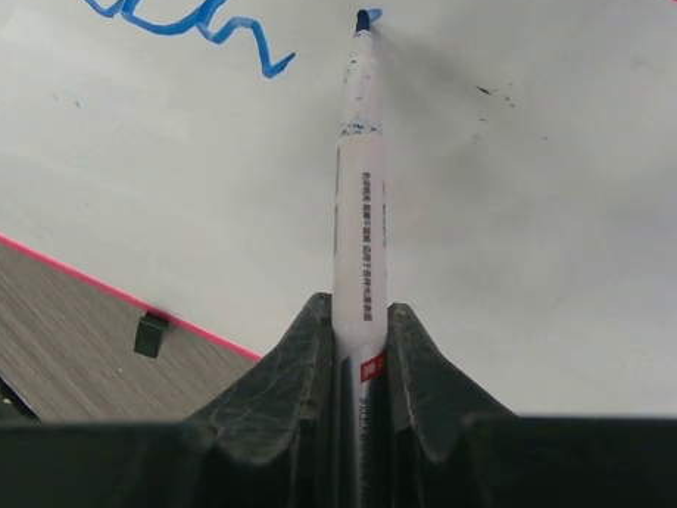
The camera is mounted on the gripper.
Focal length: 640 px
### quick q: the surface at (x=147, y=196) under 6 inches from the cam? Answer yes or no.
No

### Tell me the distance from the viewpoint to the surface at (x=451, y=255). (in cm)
About 21.3 centimeters from the camera.

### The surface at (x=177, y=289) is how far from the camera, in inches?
The camera is 12.2 inches from the surface at (x=177, y=289).

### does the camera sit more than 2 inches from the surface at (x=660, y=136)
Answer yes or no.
Yes

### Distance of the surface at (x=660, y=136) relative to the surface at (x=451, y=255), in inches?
roughly 3.3 inches

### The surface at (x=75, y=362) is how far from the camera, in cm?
Its depth is about 37.8 centimeters.

